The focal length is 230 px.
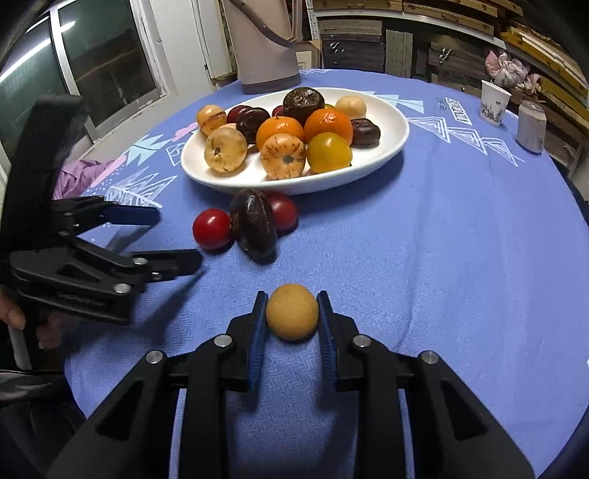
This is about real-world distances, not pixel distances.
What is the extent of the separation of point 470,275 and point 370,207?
0.09 meters

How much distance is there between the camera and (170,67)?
0.94 m

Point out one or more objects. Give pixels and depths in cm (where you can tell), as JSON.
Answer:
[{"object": "small tan round fruit", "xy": [292, 312], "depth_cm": 10.2}, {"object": "paper cup", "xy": [494, 98]}, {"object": "red tomato", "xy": [212, 228], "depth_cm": 15.0}, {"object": "dark brown fruit", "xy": [254, 223], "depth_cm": 13.4}, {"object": "white plate", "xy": [394, 147], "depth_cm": 15.7}, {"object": "grey-beige bag", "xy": [261, 41]}]

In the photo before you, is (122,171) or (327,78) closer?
(122,171)

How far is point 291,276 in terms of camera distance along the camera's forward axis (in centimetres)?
14.4

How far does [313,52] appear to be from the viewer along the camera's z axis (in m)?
1.00

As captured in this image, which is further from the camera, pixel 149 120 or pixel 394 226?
pixel 149 120

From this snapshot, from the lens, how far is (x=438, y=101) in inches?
13.18

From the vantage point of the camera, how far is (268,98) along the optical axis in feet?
1.00

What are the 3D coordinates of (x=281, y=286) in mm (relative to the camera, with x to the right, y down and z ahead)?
(-5, 23, 115)

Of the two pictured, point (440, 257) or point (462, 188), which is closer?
point (440, 257)

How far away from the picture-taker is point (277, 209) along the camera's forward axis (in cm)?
15.5

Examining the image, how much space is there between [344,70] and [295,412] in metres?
0.73

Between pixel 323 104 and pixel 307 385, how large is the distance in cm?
23.5

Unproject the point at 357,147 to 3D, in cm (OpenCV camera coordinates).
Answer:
(6.9, -10.0, 21.5)

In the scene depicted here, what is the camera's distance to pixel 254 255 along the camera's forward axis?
14.4 cm

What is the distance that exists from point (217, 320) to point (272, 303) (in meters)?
0.05

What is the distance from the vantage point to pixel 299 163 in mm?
176
